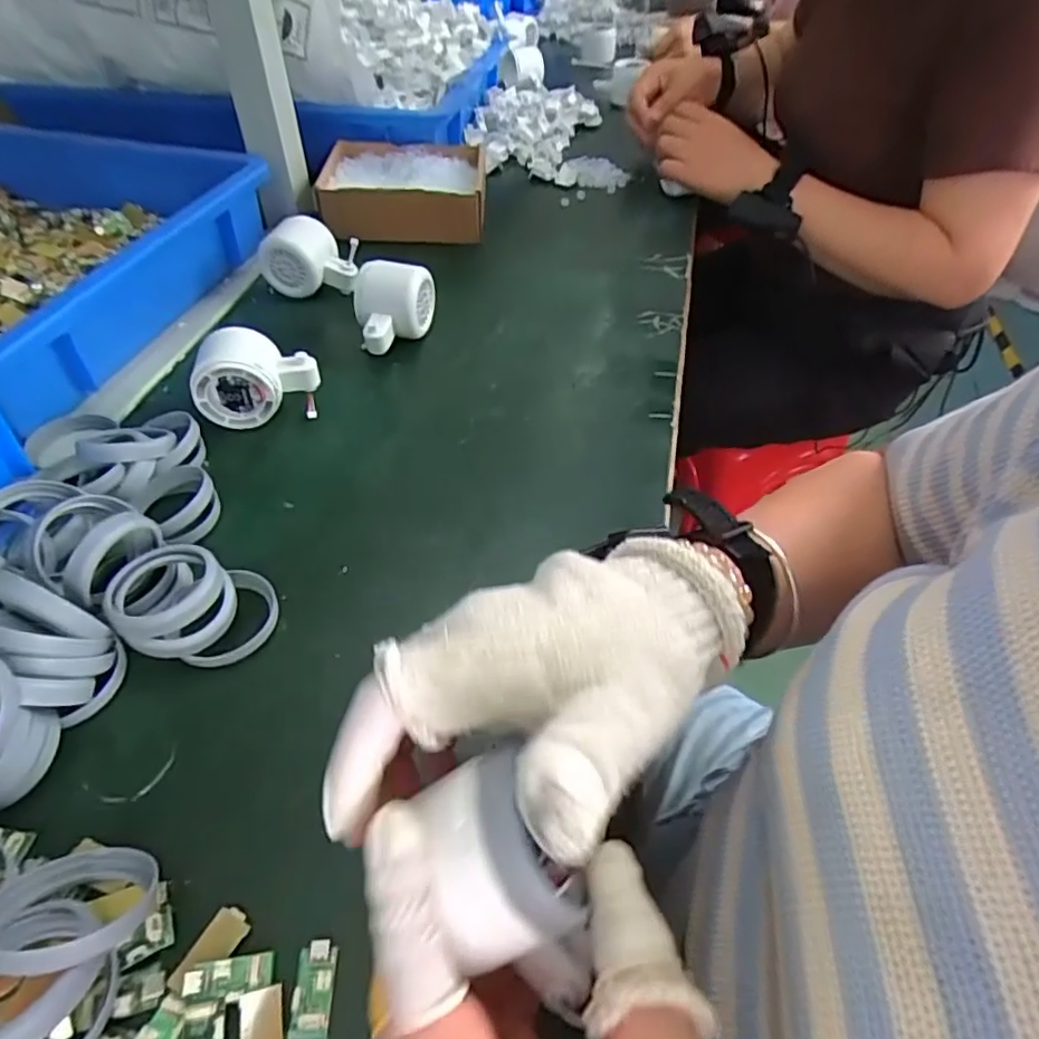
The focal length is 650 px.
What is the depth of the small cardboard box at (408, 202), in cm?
70.5
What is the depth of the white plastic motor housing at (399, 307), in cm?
53.9
